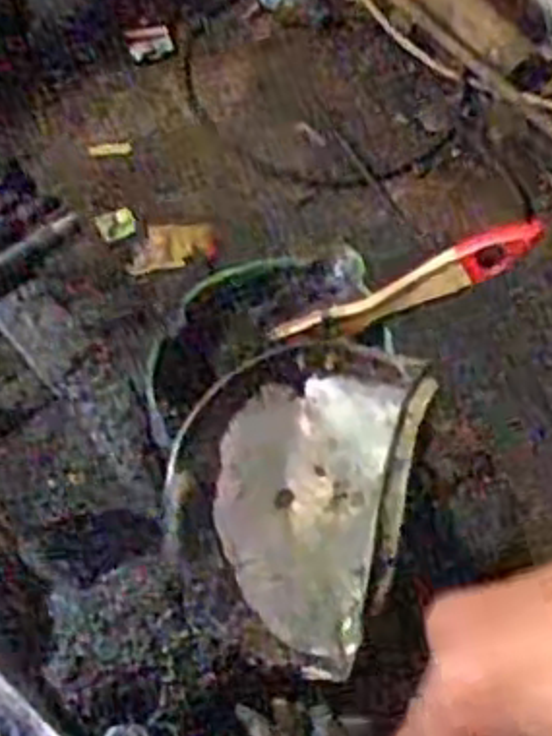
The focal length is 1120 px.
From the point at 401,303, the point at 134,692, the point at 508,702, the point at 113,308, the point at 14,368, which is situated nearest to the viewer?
the point at 508,702

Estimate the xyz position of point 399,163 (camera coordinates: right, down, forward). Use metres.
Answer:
(0.179, -0.290, 1.654)

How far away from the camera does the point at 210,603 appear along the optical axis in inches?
18.23

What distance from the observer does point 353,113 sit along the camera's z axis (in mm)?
1655

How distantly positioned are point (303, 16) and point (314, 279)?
4.160ft

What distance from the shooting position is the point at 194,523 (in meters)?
0.474

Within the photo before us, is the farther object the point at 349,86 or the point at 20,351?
the point at 349,86

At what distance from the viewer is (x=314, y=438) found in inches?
19.75

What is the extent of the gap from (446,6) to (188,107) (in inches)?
15.67

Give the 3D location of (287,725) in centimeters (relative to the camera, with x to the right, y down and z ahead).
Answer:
(0.5, 14.7, 45.2)

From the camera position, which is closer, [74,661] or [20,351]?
[74,661]

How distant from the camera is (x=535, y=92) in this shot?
1.621m

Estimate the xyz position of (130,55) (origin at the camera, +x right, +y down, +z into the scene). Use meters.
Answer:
(-0.209, -0.447, 1.692)

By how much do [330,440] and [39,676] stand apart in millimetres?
161

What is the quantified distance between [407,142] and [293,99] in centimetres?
17.7

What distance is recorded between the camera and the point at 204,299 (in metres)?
0.591

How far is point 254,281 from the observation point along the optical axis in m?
0.591

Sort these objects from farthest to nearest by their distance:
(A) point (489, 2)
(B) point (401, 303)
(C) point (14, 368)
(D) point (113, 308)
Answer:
(A) point (489, 2) > (D) point (113, 308) > (C) point (14, 368) > (B) point (401, 303)

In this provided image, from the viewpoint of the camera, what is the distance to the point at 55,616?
47.0 centimetres

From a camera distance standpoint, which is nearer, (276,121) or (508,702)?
(508,702)

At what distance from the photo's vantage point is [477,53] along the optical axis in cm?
164.2

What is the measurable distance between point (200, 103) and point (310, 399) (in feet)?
4.274

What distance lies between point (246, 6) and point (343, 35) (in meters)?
0.182
